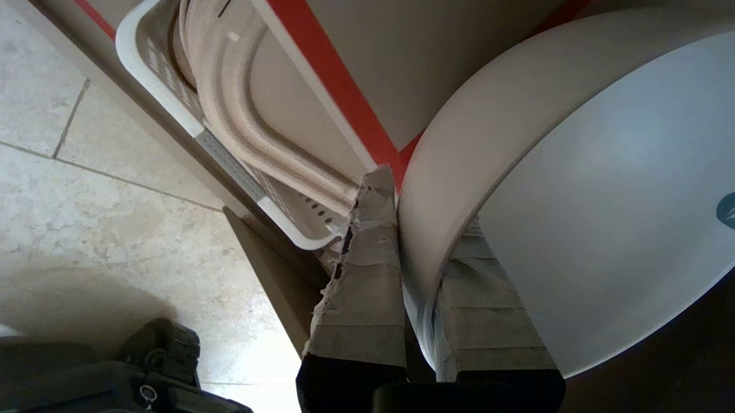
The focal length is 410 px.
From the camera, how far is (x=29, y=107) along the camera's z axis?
473 millimetres

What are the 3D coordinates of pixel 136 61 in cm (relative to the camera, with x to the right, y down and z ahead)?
(-15.5, -9.7, 27.4)

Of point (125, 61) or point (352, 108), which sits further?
point (125, 61)

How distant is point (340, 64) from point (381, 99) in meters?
0.02

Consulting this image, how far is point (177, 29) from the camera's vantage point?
0.28m

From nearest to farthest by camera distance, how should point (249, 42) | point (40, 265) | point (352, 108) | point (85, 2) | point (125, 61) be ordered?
point (352, 108) < point (249, 42) < point (125, 61) < point (85, 2) < point (40, 265)

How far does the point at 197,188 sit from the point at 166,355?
24.0 cm

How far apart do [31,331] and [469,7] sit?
0.71 meters

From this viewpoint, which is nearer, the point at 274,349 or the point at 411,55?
the point at 411,55

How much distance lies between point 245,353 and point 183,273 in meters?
0.23

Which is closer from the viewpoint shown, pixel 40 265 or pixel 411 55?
pixel 411 55

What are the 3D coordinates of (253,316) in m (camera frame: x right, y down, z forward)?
(-0.212, 0.205, 0.762)

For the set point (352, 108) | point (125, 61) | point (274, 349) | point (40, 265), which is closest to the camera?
point (352, 108)

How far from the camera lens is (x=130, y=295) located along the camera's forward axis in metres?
0.63

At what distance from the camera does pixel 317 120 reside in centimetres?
22.5

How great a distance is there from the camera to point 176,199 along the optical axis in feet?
1.98

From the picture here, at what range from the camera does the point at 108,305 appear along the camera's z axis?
2.011 feet

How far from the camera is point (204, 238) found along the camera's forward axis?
652 millimetres

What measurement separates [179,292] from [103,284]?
0.357ft

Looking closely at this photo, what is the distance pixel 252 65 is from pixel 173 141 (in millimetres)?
312

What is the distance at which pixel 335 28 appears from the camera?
0.12 metres

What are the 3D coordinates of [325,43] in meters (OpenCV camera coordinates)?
(-0.013, -0.049, 0.123)

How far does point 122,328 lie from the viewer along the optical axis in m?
0.64
